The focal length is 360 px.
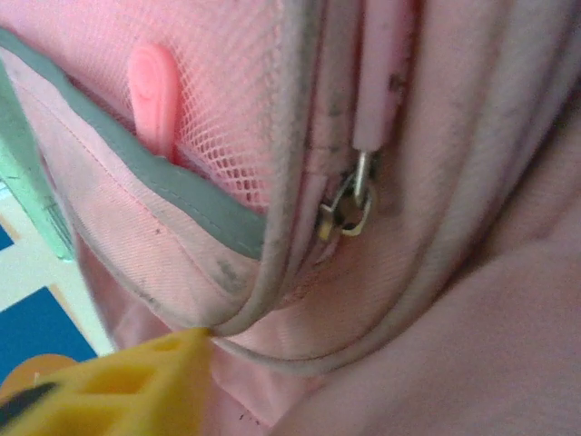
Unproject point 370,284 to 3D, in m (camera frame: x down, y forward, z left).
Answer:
(0.017, 0.089, -0.020)

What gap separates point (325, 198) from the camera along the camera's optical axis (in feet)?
0.26

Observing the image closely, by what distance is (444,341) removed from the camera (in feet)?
0.24

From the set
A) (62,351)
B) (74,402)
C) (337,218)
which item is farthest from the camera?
(62,351)

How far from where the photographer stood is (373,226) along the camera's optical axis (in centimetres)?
8.5

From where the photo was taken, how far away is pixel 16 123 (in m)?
0.30

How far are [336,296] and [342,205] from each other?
2.9cm

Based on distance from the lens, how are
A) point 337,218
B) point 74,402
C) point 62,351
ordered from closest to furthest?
point 74,402 < point 337,218 < point 62,351

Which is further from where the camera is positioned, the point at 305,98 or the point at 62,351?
the point at 62,351

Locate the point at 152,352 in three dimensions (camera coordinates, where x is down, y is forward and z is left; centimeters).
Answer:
(2.9, 7.6, 2.9)

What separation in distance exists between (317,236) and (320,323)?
31mm

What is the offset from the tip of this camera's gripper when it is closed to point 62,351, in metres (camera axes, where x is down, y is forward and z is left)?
(0.236, 0.618, 0.458)

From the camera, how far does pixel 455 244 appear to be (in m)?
0.08

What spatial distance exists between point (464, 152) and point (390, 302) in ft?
0.13

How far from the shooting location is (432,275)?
8.1cm

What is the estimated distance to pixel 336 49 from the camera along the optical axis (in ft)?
0.21

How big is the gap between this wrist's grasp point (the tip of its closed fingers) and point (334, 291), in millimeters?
18

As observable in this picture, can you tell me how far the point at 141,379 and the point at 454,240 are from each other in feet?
0.24

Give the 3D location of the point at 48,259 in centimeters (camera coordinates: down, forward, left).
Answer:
(8.7, 74.4, 50.6)

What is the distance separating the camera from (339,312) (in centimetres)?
9.6

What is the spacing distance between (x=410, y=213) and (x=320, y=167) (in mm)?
23

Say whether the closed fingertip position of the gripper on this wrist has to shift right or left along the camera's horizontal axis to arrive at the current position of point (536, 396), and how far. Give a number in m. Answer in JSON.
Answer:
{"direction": "right", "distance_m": 0.040}

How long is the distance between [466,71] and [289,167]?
3.6cm

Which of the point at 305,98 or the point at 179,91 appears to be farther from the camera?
the point at 179,91

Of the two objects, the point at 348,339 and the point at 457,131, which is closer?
the point at 457,131

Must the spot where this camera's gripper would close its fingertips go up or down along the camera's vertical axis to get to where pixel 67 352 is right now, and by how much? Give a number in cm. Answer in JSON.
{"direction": "down", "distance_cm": 23.9}

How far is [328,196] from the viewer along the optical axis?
7.8 centimetres
